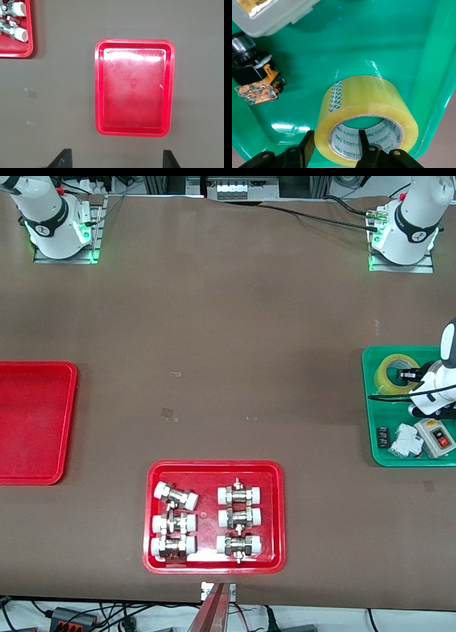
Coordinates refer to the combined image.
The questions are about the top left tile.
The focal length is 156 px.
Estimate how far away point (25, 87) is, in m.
0.58
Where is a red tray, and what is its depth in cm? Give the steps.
Pixel: (134, 86)
Edge pixels: (133, 136), (135, 39)
Apparent size = sqrt((135 - 133)^2 + (136 - 39)^2) = 97 px
Actual size ≈ 33.2 cm
Distance = focal length * actual size / apparent size = 156 * 33.2 / 97 = 53.4 cm
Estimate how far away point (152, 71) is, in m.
0.55
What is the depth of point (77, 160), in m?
0.61
